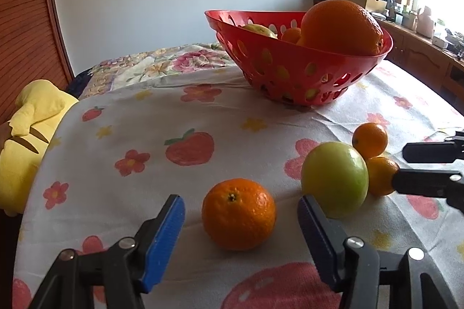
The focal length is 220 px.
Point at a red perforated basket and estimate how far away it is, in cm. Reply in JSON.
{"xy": [293, 74], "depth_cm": 20.2}
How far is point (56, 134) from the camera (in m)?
0.224
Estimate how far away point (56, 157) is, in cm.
19.3
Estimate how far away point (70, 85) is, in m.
0.848
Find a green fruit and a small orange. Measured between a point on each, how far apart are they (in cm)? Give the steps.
Green fruit: pixel (333, 173), depth ≈ 12.9 cm
Small orange: pixel (239, 212), depth ≈ 11.7 cm
Gap across the image ≈ 6.1 cm
Depth gap = 12.9 − 11.7 = 1.2 cm
Distance = √(gap across the image² + depth gap²) = √(6.1² + 1.2²) = 6.2 cm
